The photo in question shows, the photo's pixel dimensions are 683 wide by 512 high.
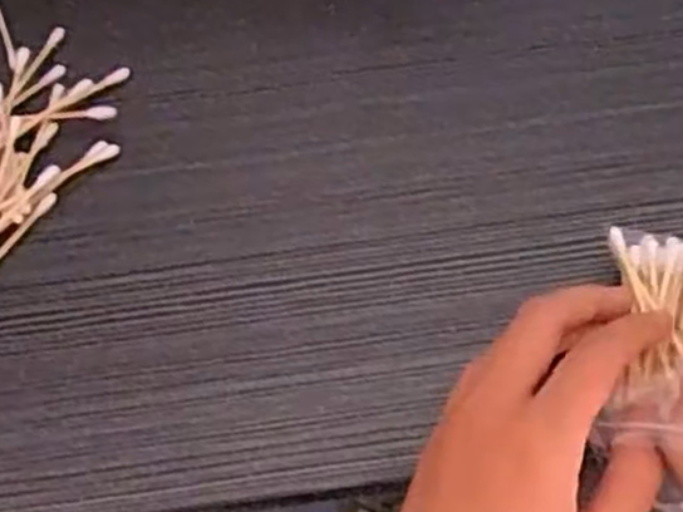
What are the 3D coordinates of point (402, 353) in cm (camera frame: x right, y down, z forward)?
(2.4, 3.7, 38.4)

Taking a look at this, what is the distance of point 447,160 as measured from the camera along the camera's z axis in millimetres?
424

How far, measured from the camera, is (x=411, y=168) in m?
0.424

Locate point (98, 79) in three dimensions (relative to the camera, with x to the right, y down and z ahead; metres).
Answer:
(-0.110, -0.081, 0.448)

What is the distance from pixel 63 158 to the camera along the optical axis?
0.430m

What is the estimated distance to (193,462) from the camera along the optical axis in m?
0.370

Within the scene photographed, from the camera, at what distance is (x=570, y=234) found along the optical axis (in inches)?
15.73

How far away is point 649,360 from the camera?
347mm

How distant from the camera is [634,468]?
1.033 feet

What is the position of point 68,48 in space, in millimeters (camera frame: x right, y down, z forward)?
(-128, -99, 464)

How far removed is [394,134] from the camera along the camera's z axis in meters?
0.432

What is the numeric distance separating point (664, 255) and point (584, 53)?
4.83 inches

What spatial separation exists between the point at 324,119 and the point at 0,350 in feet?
0.540

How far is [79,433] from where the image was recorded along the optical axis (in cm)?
38.1
